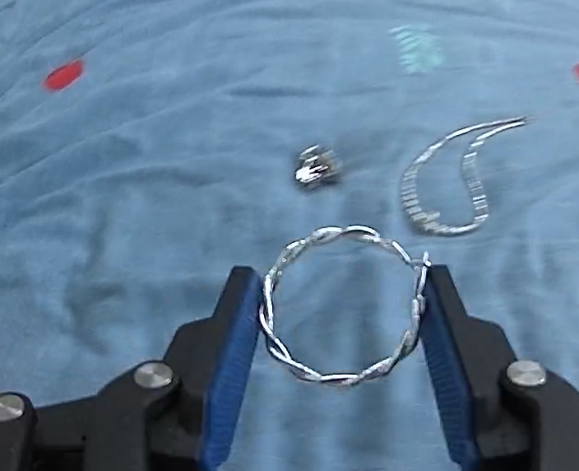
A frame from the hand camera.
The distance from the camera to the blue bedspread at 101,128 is 38.2cm.
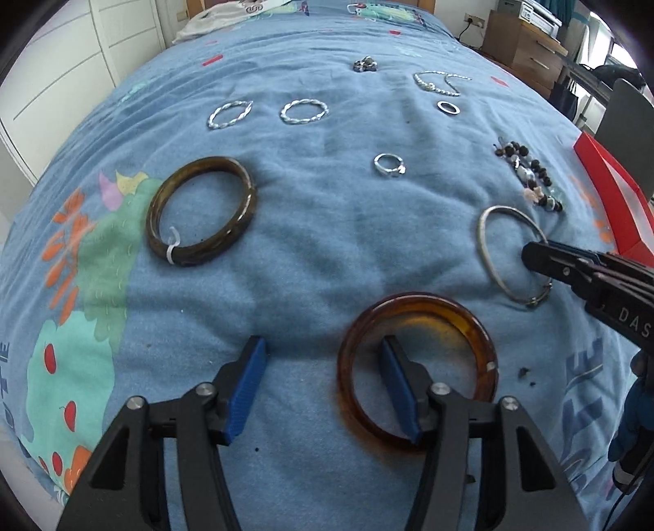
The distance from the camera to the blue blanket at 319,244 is 12.4cm.
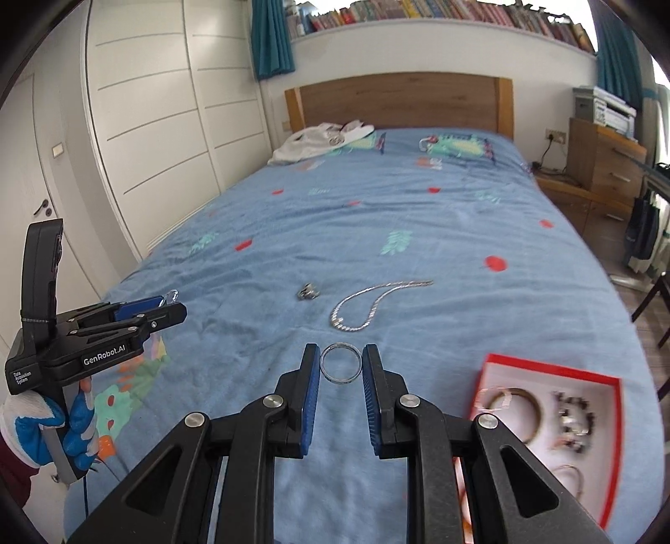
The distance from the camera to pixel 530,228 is 50.6cm.
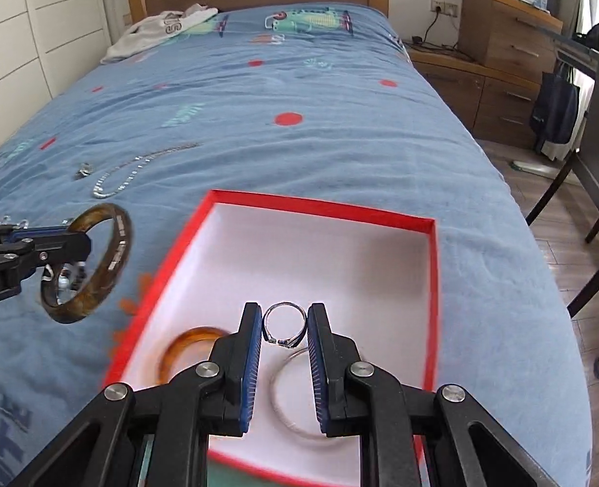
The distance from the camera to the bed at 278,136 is 41.0cm.
